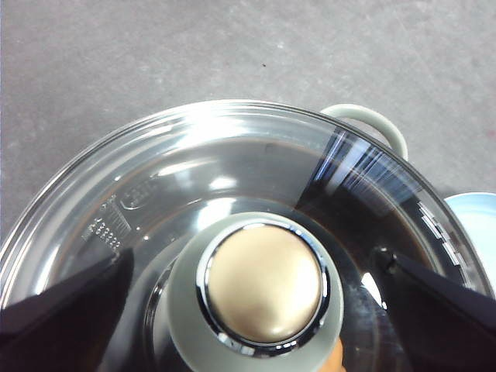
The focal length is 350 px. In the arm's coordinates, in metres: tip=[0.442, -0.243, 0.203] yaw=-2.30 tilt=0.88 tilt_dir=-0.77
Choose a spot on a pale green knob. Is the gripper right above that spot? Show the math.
Pale green knob: at (259, 289)
Where the gripper would land: (253, 257)
Gap right in the picture ≈ 0.001 m
Gap up in the picture ≈ -0.014 m
Picture right, in the arm's axes = (cos(yaw), sin(yaw)) = (cos(-2.30), sin(-2.30)) = (-0.666, -0.746)
Picture up, in the arm's axes = (-sin(yaw), cos(yaw)) = (0.746, -0.666)
Move = gap right × picture right + gap up × picture up = 0.001 × (-0.666, -0.746) + (-0.014) × (0.746, -0.666) = (-0.011, 0.009) m
Goal = tip + move = (0.442, -0.243) + (-0.011, 0.009) = (0.431, -0.234) m
Distance to move = √((-0.011)² + 0.009²) = 0.014 m
Lined up (within 0.02 m)? 0.014 < 0.02, so yes
